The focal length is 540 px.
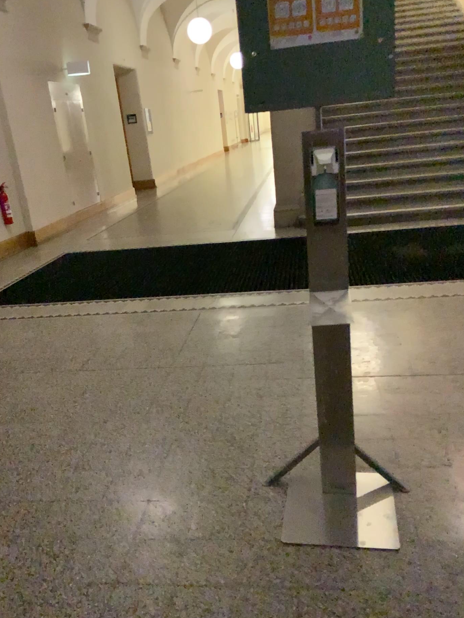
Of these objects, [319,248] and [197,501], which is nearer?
[319,248]

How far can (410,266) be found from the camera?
15.2 feet

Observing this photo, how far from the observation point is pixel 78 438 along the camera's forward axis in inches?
103

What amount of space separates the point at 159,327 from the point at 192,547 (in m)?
2.24

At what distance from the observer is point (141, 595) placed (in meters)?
1.72

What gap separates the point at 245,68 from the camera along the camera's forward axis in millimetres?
1765

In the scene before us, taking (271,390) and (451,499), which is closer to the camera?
(451,499)

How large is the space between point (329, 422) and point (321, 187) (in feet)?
2.98

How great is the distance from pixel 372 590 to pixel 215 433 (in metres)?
1.08

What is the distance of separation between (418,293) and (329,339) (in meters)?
2.43

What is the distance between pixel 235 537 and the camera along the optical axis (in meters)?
1.91

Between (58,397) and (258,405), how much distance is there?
115 cm

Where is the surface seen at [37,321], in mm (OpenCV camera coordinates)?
(-1567, 103, 4343)

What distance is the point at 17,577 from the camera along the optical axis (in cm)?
185

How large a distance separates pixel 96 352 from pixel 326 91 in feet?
8.08

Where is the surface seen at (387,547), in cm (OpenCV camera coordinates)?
(51, 79, 179)

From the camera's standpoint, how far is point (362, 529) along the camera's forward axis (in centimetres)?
187

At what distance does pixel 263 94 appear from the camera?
5.86 feet

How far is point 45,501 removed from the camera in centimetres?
220

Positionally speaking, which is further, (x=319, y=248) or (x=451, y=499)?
(x=451, y=499)

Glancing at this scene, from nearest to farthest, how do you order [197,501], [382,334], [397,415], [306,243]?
[306,243] → [197,501] → [397,415] → [382,334]

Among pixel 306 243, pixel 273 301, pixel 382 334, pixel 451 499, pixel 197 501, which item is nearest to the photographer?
pixel 306 243

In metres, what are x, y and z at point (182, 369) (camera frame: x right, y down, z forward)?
(-0.30, 0.37, 3.25)
